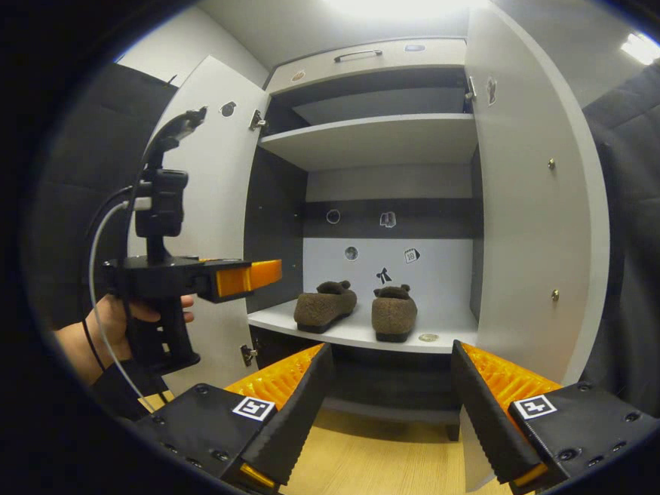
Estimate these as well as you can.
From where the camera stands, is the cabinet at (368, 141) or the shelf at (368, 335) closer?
shelf
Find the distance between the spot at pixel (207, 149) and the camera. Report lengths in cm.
39
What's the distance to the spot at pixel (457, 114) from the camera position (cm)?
35
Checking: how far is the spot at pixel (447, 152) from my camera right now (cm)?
50
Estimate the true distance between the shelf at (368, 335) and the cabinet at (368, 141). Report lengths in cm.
46
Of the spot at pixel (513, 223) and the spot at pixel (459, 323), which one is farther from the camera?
spot at pixel (459, 323)
